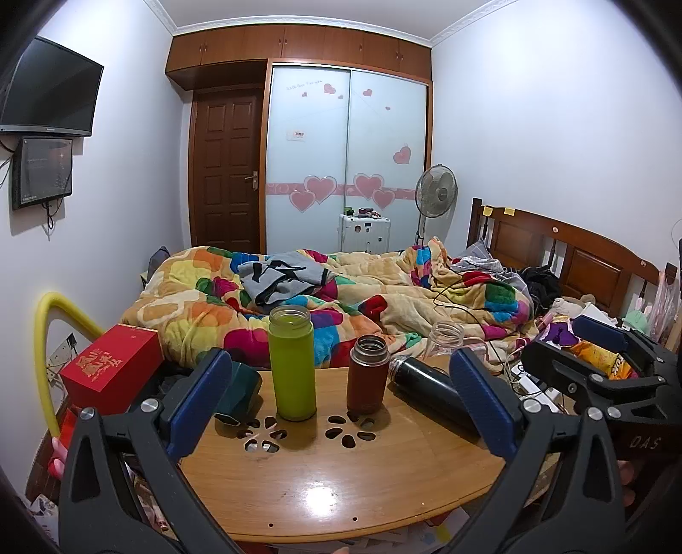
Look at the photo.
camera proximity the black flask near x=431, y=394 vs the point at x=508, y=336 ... The black flask near x=431, y=394.
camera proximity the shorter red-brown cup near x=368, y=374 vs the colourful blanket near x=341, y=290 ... The shorter red-brown cup.
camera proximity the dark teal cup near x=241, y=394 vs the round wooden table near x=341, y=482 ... The round wooden table.
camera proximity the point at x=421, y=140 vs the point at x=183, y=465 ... The point at x=183, y=465.
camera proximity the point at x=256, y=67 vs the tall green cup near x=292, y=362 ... The tall green cup near x=292, y=362.
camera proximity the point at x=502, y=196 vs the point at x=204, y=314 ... The point at x=204, y=314.
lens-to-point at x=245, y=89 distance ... 88.3 inches.
